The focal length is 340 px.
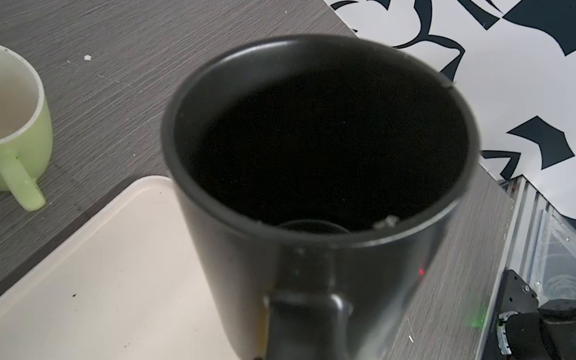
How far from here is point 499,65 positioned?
57.5cm

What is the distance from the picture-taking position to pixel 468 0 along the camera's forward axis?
0.55m

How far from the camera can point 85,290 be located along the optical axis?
0.31 m

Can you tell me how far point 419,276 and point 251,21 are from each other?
1.680 feet

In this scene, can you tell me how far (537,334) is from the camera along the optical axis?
0.44 m

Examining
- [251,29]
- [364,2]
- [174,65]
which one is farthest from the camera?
[364,2]

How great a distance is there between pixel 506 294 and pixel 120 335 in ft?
1.73

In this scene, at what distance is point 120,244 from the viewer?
33.4cm

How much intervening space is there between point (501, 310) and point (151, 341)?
0.48m

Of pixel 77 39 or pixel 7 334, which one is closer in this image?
pixel 7 334

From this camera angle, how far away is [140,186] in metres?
0.36

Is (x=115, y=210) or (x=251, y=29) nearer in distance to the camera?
(x=115, y=210)

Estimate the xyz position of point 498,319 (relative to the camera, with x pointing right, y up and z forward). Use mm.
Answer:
(308, -190, 491)

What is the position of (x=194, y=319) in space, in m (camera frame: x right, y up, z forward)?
(-0.091, -0.128, 0.337)

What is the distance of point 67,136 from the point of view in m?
0.35

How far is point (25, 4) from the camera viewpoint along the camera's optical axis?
0.39m

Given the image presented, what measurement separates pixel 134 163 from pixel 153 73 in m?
0.12

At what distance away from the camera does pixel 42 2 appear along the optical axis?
1.307 feet

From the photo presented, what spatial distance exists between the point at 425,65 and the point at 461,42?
0.59 metres

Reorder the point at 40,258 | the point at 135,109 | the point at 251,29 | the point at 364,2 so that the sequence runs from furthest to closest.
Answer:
the point at 364,2 > the point at 251,29 > the point at 135,109 > the point at 40,258

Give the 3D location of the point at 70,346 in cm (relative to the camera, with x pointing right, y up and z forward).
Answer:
(-18.2, -13.1, 29.0)

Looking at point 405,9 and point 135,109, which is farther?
point 405,9

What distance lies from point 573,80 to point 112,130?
2.175 feet
